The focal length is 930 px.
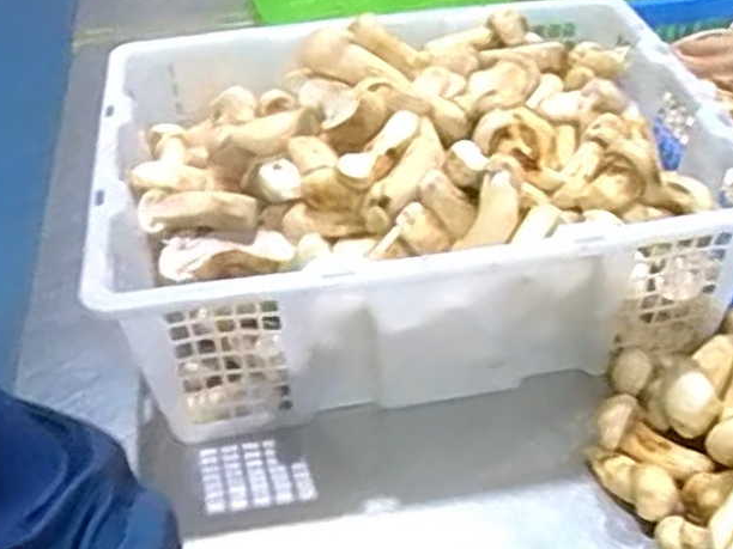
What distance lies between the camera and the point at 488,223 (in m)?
0.65

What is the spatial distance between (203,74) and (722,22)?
1.971 ft

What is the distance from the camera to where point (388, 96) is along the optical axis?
71.2 centimetres

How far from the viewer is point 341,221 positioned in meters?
0.69

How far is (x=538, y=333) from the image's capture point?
67.7cm

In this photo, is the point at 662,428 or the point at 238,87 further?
the point at 238,87

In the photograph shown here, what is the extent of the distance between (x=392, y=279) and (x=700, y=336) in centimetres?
27.7

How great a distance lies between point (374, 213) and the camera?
2.183 ft

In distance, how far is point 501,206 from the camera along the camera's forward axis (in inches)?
25.48

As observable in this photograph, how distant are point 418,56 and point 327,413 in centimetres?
32.9

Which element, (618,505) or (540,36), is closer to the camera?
(618,505)

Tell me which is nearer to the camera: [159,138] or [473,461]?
[473,461]

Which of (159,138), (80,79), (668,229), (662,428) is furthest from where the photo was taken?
(80,79)

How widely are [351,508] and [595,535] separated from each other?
0.17 metres

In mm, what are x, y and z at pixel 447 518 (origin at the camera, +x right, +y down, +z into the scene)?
(55, 164, 640)

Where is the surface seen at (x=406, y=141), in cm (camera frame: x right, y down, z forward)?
(3.0, -10.0, 68.9)

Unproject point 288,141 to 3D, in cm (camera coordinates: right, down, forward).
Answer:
(-6.1, -10.5, 72.5)

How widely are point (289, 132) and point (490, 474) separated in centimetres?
30.8

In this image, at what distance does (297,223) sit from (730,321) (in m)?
0.35

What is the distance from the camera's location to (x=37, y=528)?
377 millimetres

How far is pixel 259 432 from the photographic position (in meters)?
0.70

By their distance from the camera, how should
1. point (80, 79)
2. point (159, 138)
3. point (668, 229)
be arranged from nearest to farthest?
point (668, 229) → point (159, 138) → point (80, 79)

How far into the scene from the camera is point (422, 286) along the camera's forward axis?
0.59 metres
